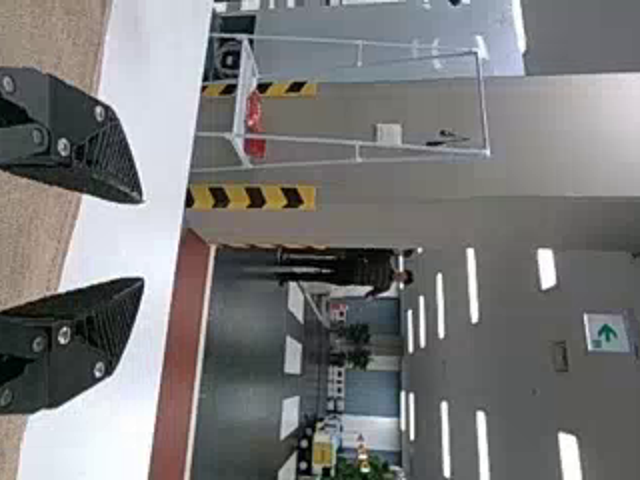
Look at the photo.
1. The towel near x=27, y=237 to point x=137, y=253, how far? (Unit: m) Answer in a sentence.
The distance is about 0.16 m.
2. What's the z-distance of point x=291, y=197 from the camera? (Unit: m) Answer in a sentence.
That's 2.18 m.
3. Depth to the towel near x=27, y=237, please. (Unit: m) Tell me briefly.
Somewhere near 0.25 m.
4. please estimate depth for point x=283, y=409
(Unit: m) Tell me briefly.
About 6.26 m from the camera.
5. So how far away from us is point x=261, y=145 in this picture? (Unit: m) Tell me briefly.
Close to 2.04 m.
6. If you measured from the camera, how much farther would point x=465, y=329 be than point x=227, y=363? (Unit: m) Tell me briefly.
3.28 m farther.
